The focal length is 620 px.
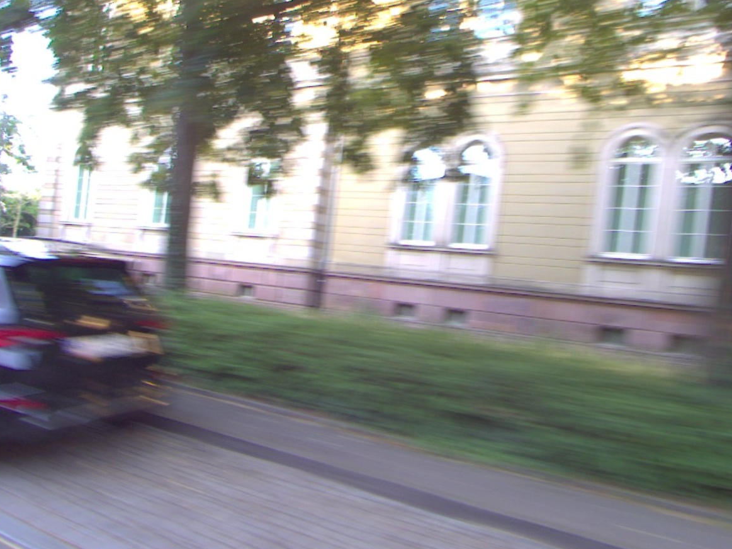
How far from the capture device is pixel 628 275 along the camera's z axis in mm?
16702

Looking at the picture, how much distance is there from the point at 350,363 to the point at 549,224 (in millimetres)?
13213

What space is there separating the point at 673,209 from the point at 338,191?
1048 centimetres

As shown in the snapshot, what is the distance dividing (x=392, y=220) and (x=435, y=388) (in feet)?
49.6

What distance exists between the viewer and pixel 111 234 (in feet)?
87.2

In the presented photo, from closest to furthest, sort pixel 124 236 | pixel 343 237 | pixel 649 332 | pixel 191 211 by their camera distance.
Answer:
pixel 191 211 < pixel 649 332 < pixel 343 237 < pixel 124 236

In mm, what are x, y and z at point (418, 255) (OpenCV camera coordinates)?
(1679, -574, 19851)

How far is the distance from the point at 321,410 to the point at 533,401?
2.14 m

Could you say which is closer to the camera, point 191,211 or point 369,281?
point 191,211

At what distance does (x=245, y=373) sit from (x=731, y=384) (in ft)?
15.2

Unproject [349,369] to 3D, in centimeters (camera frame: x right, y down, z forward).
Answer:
(-16, 90, 607)

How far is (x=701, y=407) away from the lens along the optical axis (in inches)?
186

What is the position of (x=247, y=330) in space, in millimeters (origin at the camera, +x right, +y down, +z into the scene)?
(-1286, 592, 6703)

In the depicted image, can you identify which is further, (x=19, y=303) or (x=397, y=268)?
(x=397, y=268)

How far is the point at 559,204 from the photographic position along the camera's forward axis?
17.8 m

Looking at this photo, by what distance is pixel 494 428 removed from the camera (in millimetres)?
5430

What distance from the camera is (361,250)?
2093cm

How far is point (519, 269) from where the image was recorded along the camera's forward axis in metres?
18.2

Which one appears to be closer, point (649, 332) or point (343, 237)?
point (649, 332)

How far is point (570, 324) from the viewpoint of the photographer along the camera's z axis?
17.2 meters

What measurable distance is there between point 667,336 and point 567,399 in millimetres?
12505

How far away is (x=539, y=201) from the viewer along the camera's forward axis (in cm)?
1814

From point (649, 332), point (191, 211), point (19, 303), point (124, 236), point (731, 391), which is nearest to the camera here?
point (19, 303)
